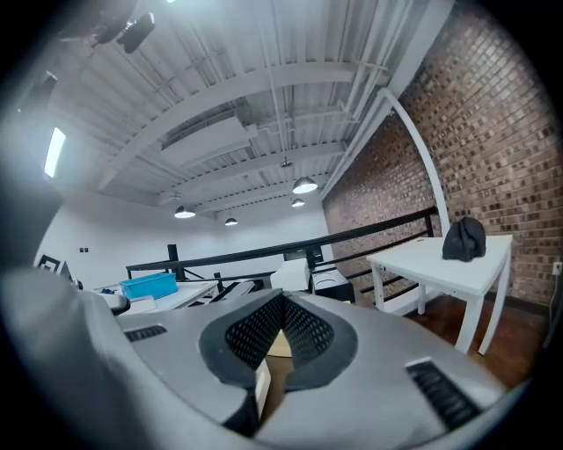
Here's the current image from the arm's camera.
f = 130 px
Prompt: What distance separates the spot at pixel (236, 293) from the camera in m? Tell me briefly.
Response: The spot at pixel (236, 293) sits about 0.68 m away.

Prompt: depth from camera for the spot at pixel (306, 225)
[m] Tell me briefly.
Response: About 5.50 m.

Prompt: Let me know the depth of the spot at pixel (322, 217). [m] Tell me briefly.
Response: Roughly 5.49 m.

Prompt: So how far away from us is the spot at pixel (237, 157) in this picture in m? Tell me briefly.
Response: Around 3.00 m.

